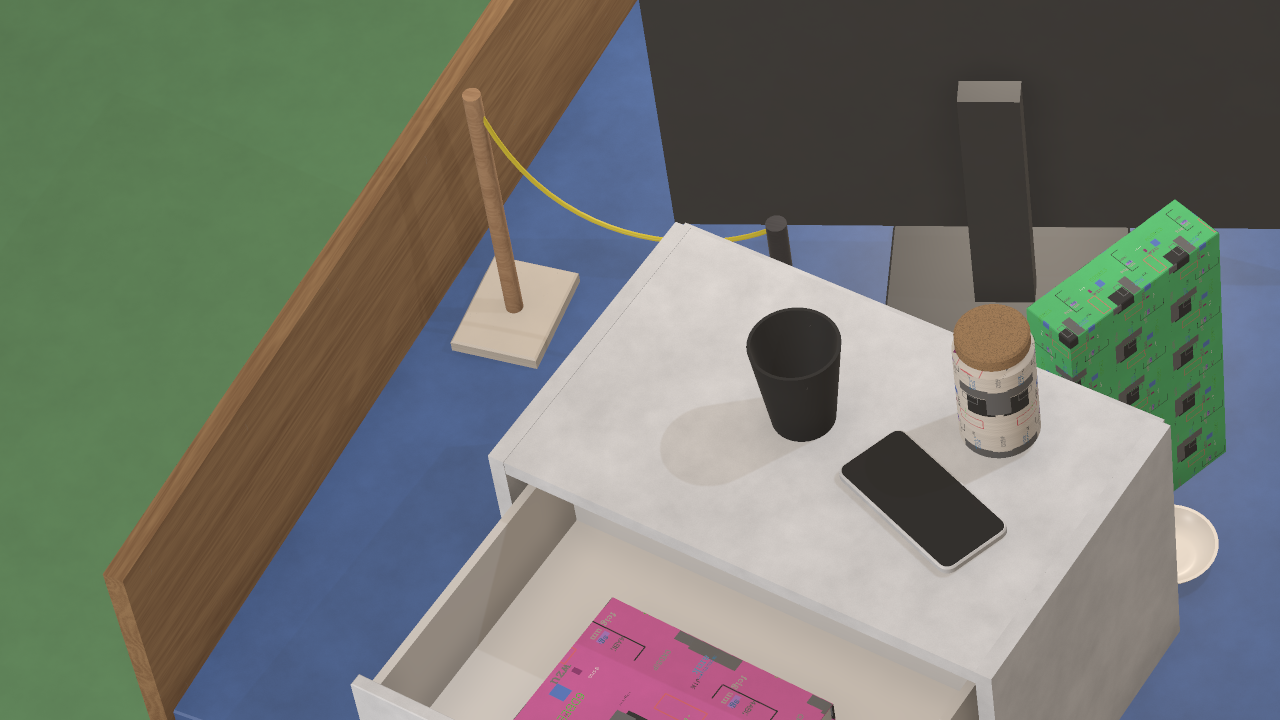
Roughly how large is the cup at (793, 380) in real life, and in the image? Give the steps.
True span ≈ 11.1 cm
Endpoints: (793, 307), (793, 440)
Span in pixels = 440 − 307 = 133 px
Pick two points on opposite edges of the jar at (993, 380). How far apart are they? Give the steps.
True span ≈ 6.5 cm
Endpoints: (955, 384), (1036, 377)
Span in pixels = √((1036 − 955)² + (384 − 377)²) = 81 px
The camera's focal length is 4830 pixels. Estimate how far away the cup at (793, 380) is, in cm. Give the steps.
Distance from the camera = focal length × true span ÷ span in pixels = 4830 × 11.1 ÷ 133 = 403.1 cm
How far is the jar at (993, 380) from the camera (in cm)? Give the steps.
Distance from the camera = focal length × true span ÷ span in pixels = 4830 × 6.5 ÷ 81 = 387.6 cm
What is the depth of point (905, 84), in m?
4.25
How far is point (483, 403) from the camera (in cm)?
442.3
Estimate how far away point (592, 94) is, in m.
4.66
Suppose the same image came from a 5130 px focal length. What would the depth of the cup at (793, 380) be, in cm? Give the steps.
Distance from the camera = focal length × true span ÷ span in pixels = 5130 × 11.1 ÷ 133 = 428.1 cm
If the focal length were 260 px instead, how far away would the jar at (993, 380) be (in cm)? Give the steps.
Distance from the camera = focal length × true span ÷ span in pixels = 260 × 6.5 ÷ 81 = 20.9 cm
